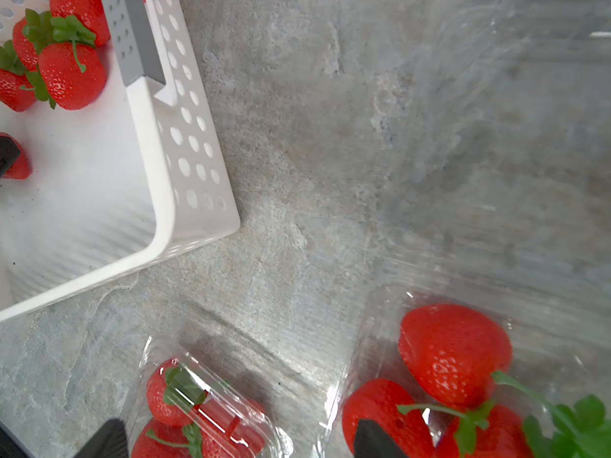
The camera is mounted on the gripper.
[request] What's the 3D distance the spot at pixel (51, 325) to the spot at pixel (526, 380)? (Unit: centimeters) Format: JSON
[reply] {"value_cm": 34.1}
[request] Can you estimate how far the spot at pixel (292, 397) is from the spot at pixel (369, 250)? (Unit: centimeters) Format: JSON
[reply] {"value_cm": 9.4}
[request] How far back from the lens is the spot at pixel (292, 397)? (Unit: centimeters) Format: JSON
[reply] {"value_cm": 19.7}
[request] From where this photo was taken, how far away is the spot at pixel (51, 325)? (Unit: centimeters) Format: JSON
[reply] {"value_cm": 26.2}
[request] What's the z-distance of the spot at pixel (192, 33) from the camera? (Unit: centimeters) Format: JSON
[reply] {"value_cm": 21.3}
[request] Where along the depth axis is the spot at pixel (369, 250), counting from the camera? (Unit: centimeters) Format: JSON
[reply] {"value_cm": 18.4}
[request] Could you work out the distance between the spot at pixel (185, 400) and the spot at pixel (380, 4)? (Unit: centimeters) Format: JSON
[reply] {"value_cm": 22.0}
